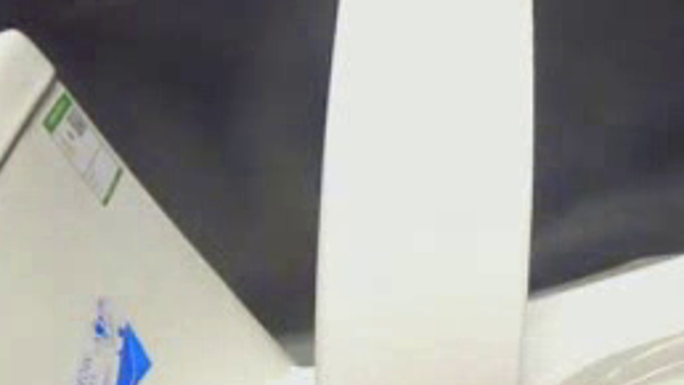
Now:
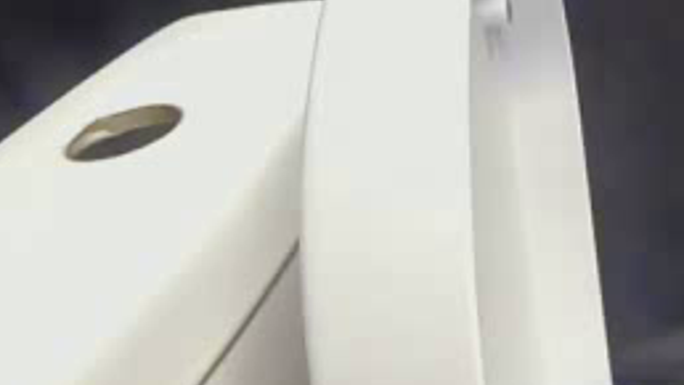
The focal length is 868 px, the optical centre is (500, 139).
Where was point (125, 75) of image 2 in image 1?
out of view
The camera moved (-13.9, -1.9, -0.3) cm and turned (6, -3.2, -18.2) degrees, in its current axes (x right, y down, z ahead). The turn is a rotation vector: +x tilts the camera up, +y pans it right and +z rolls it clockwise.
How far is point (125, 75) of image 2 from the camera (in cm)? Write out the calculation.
Match in image 1: out of view, so can't triangulate
Estimated depth ≈ 35.0 cm
